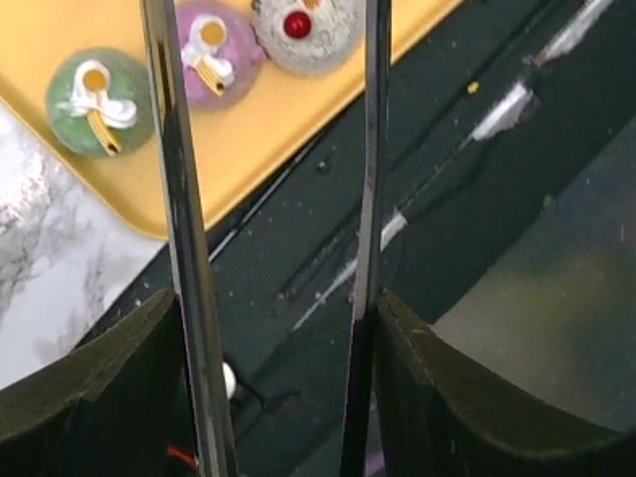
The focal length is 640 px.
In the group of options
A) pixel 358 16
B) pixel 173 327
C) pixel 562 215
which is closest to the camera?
pixel 173 327

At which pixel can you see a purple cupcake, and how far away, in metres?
(212, 55), 0.294 metres

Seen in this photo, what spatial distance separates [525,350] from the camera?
0.385m

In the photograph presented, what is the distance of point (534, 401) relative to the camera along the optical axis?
0.084 meters

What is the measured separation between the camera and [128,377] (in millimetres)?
98

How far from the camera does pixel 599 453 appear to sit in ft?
0.136

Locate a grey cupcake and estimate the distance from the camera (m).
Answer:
(306, 15), 0.290 m

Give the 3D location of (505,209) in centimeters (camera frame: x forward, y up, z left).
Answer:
(36.1, 1.7, -10.6)

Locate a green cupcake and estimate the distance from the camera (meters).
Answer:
[99, 101], 0.296 meters

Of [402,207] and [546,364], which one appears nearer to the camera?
[402,207]

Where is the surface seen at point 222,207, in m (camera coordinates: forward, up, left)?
(0.340, 0.017, 0.051)

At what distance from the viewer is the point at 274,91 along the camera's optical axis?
33.3 cm

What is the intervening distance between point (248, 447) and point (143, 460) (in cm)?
29.6

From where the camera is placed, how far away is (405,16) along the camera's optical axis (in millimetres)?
329

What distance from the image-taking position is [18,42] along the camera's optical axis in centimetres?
31.7

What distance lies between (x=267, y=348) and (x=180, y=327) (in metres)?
0.243

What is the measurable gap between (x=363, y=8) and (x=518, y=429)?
273 mm

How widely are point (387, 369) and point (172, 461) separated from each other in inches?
12.00

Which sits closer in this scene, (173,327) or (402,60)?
(173,327)

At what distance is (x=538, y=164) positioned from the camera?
35.5 centimetres
